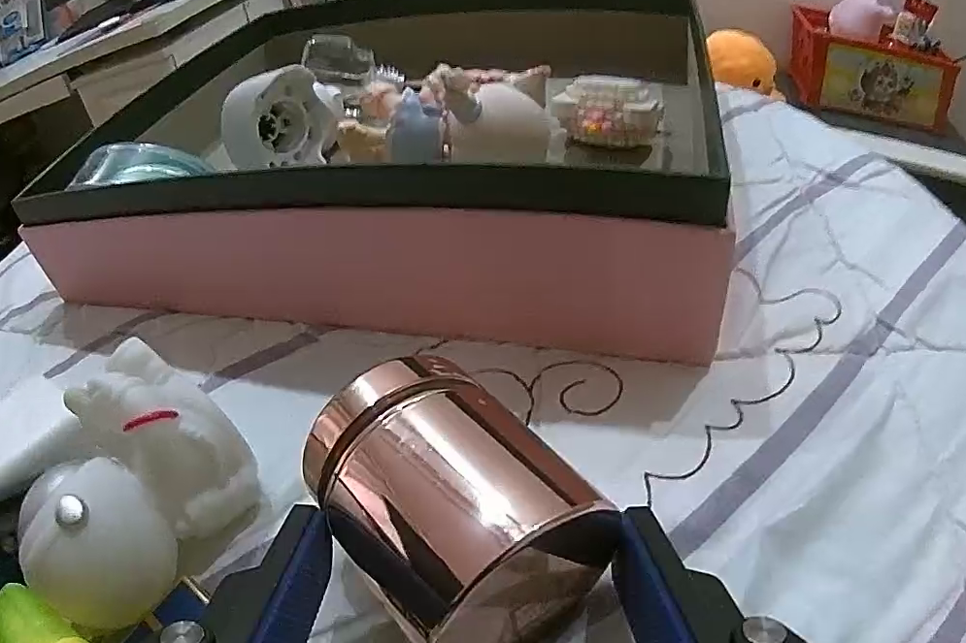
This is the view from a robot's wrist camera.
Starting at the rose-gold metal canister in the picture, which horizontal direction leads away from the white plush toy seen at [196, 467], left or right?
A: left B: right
B

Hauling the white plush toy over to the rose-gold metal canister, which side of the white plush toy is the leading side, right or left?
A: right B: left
A

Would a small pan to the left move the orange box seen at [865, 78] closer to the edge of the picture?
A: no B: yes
B

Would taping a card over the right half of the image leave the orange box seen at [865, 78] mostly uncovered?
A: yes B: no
B

